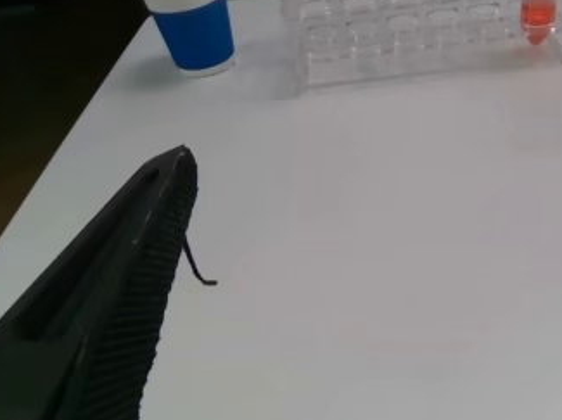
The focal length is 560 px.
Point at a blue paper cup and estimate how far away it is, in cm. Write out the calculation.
Pixel: (187, 6)
Endpoints: (156, 23), (227, 13)
Size in the image = √((227 − 156)² + (23 − 13)²) = 72 px
Actual size ≈ 6.2 cm
Distance = focal length × actual size ÷ size in the image = 560 × 6.2 ÷ 72 = 48.2 cm
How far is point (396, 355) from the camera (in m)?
0.281
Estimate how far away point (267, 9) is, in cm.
64.1
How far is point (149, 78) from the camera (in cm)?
54.3
